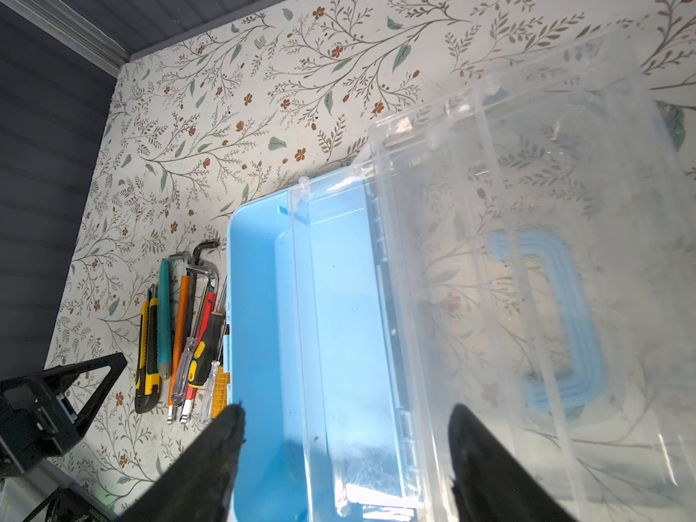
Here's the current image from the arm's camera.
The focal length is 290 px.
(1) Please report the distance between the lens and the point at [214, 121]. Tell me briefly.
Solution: From where the picture was taken, the point at [214, 121] is about 45.0 centimetres away.
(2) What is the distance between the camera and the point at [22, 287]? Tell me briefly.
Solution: The distance between the lens and the point at [22, 287] is 53.6 centimetres.
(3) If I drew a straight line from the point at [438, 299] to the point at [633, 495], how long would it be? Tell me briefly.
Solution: The point at [438, 299] and the point at [633, 495] sit about 17.1 centimetres from each other.
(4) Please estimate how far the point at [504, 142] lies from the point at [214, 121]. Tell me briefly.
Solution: From the point at [504, 142] to the point at [214, 121] it is 40.9 centimetres.
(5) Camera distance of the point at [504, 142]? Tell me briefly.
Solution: The point at [504, 142] has a depth from the camera of 26.8 centimetres.
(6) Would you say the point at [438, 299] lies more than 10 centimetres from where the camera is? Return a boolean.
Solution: true
